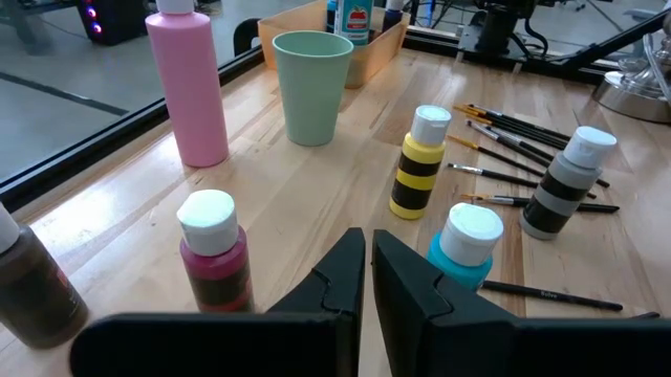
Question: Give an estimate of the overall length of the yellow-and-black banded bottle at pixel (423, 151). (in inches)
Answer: About 4.0 inches.

